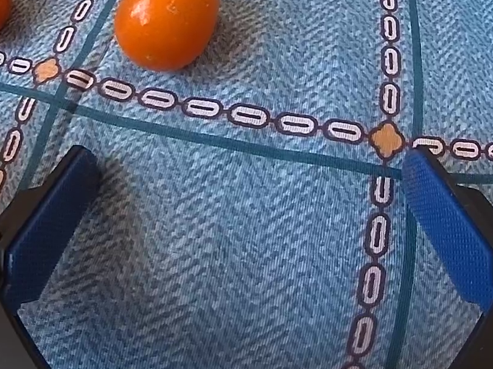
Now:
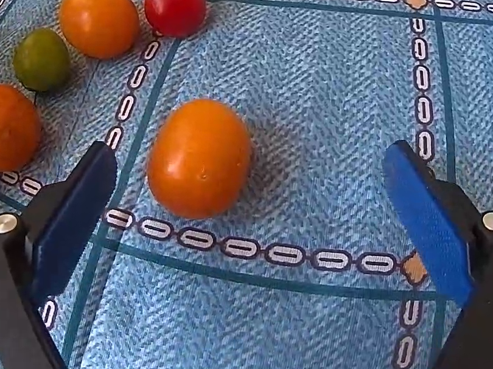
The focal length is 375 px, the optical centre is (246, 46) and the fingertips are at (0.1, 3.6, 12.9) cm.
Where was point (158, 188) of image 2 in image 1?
[122, 31]
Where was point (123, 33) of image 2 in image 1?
out of view
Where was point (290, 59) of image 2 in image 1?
out of view
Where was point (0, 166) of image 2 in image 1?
out of view
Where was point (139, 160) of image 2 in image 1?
[106, 26]
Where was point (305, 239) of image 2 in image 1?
[269, 101]
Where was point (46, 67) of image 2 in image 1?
out of view
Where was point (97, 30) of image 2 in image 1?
out of view
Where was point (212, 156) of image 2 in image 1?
out of view
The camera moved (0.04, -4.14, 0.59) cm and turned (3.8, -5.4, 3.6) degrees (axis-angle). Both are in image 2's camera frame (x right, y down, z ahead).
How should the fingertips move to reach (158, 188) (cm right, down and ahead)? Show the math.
Same point in image 1: (122, 31)
Lens distortion: too large to triangulate
Depth by eye ≈ 11.2 cm
Right of the camera ≈ -2.8 cm
Down from the camera ≈ 4.6 cm
From the fingertips = (right, down, depth) - fingertips = (-2.8, 4.6, 11.2) - (0.1, 3.6, 12.9) = (-2.9, 1.0, -1.7) cm
Between the fingers? maybe
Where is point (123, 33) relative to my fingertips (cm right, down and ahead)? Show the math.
Same point in image 1: out of view, so can't triangulate
Depth by eye ≈ 16.7 cm
Right of the camera ≈ -5.7 cm
Down from the camera ≈ -0.6 cm
From the fingertips = (right, down, depth) - fingertips = (-5.7, -0.6, 16.7) - (0.1, 3.6, 12.9) = (-5.8, -4.2, 3.8) cm
Between the fingers? no
